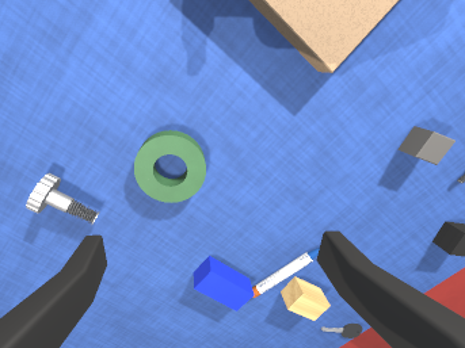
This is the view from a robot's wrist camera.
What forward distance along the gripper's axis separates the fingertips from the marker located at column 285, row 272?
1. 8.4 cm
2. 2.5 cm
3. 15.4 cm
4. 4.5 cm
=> 3
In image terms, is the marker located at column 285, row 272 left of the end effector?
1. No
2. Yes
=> 1
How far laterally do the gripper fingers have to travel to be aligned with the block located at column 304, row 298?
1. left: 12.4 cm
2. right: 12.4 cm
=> 2
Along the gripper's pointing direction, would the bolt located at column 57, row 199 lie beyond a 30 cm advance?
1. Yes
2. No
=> 2
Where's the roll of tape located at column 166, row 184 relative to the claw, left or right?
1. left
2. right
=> 1
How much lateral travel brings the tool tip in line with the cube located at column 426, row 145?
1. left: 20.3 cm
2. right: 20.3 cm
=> 2
